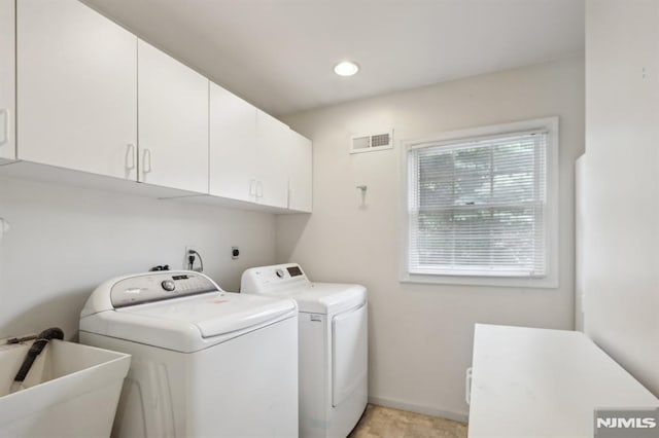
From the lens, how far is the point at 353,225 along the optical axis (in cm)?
284

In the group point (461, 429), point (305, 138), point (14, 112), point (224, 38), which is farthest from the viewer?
point (305, 138)

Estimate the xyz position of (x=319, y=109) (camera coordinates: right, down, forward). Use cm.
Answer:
(-9, -102, 303)

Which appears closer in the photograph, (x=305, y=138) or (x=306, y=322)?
(x=306, y=322)

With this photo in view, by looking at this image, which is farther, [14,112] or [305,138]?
[305,138]

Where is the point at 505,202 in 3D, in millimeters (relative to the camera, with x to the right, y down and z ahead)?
(1273, -123, 2375)

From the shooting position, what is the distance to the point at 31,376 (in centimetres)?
132

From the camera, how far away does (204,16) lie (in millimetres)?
1770

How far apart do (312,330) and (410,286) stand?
3.18 ft

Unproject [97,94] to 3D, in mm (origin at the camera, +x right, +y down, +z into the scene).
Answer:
(-934, -503, 1316)

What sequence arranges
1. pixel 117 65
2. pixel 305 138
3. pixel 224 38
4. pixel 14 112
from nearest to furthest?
1. pixel 14 112
2. pixel 117 65
3. pixel 224 38
4. pixel 305 138

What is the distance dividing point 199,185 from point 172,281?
1.79 ft

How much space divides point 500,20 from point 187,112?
70.6 inches

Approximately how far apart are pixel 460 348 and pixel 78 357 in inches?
91.3

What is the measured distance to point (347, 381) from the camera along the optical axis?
2223 millimetres

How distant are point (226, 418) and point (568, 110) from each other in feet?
8.84

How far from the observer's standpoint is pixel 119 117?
4.60 ft

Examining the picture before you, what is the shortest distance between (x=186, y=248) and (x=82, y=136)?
3.55 ft

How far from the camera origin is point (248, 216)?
2828 mm

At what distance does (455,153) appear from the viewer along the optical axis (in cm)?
255

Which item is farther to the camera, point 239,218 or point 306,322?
point 239,218

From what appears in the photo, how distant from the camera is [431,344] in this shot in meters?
2.53

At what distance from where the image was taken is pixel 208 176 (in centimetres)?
186
